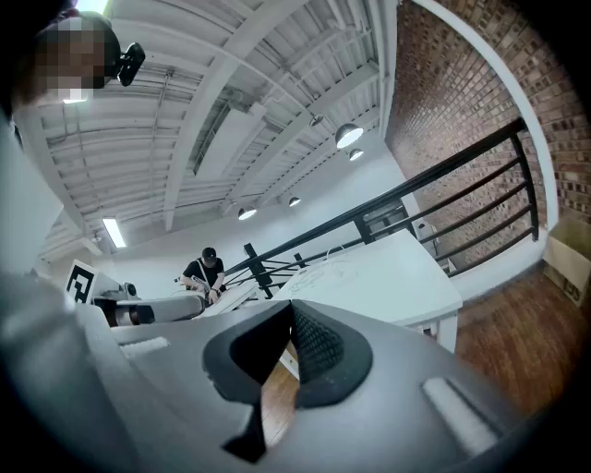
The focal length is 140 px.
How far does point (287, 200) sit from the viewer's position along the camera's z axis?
599.0cm

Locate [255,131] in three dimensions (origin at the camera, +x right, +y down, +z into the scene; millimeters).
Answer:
(-596, -1541, 1837)

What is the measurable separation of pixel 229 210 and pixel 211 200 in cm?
66.0

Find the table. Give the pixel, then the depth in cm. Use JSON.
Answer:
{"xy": [396, 276], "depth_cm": 37.6}

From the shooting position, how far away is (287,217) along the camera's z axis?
19.787ft

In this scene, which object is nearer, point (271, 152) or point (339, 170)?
point (271, 152)

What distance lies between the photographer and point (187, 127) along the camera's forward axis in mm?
1190

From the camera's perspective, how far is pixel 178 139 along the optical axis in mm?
1316

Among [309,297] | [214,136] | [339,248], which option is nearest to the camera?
[309,297]

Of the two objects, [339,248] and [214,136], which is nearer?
[339,248]

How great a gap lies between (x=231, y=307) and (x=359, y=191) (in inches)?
207.59

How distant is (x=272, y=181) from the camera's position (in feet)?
15.983

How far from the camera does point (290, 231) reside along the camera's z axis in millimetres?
6000

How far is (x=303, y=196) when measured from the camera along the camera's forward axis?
5877 mm

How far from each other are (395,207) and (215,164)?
5.663 m

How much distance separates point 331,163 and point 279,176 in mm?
2193

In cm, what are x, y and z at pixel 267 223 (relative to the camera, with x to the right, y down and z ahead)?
(-107.5, -33.7, 553.8)

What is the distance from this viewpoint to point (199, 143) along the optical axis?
171.3 centimetres
